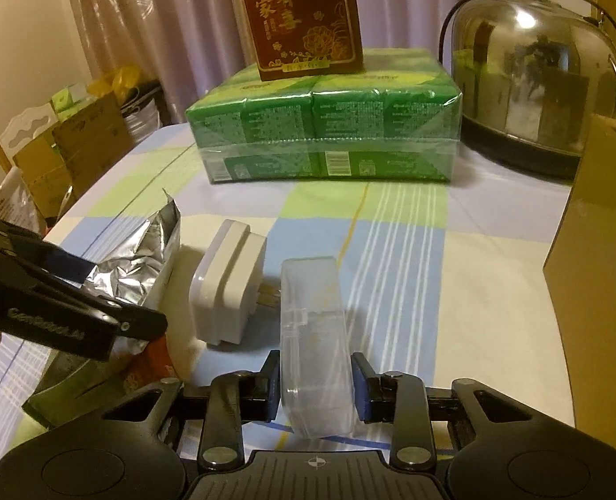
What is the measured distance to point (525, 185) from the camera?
287 millimetres

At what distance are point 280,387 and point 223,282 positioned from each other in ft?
0.230

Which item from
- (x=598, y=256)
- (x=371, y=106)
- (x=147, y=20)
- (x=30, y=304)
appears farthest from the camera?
(x=147, y=20)

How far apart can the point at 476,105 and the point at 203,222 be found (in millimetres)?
319

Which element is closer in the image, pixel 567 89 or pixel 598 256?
pixel 598 256

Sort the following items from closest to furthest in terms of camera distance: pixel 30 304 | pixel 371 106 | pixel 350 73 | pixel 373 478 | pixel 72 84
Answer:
1. pixel 373 478
2. pixel 30 304
3. pixel 371 106
4. pixel 350 73
5. pixel 72 84

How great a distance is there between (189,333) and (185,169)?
0.872 ft

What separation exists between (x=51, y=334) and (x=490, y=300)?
0.803 feet

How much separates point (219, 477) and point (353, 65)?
0.343m

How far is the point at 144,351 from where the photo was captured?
0.602 feet

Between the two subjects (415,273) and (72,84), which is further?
(72,84)

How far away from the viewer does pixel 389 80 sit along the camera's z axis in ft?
0.904

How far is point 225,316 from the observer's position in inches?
6.88

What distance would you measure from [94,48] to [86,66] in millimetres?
127

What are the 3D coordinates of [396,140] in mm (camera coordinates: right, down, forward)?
(77, -99, 279)

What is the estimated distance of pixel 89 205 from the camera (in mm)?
400

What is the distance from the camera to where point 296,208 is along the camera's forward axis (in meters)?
0.301

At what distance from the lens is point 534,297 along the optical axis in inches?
7.51

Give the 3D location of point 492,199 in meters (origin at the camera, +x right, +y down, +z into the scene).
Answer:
(0.171, -0.050, 0.274)

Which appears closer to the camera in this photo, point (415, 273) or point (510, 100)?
point (415, 273)

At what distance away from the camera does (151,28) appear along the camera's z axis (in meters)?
1.116

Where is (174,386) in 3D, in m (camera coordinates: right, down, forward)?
(-0.040, 0.039, 0.086)

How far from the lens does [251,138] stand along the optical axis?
309mm
